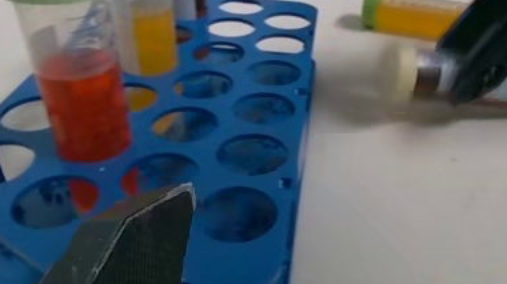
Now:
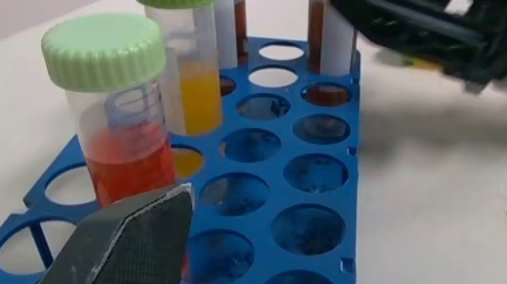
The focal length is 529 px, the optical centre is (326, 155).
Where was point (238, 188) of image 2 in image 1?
[187, 119]
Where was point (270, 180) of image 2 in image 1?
[219, 114]
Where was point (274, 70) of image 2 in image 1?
[232, 22]
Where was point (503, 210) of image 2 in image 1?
[448, 155]
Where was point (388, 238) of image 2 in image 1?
[337, 177]
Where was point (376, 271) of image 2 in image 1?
[323, 205]
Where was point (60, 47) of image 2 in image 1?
out of view
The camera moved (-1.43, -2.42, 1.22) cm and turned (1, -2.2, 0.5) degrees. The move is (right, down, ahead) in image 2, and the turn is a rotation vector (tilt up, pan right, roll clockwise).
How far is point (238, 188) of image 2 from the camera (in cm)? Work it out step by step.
Match in image 1: (187, 119)
Lens distortion: small
With the camera's turn undone = (187, 119) rotated by (-1, 2.2, -0.5) degrees = (208, 130)
Disparity in y = 130 − 188 = -58 px
Pixels from centre = 130 − 155 = -25 px
Depth = (focal length × move down − pixels from centre × move ahead) ÷ disparity = (529 × (-2.42) − (-25) × 1.22) ÷ (-58) = (-1280.18 − (-30.5)) ÷ (-58) = -1249.68 ÷ (-58) = 21.5 cm
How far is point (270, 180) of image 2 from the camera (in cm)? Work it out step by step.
Match in image 1: (219, 114)
Lens distortion: small
With the camera's turn undone = (219, 114) rotated by (-1, 2.2, -0.5) degrees = (240, 124)
Disparity in y = 124 − 180 = -56 px
Pixels from centre = 124 − 155 = -31 px
Depth = (focal length × move down − pixels from centre × move ahead) ÷ disparity = (529 × (-2.42) − (-31) × 1.22) ÷ (-56) = (-1280.18 − (-37.82)) ÷ (-56) = -1242.36 ÷ (-56) = 22.2 cm
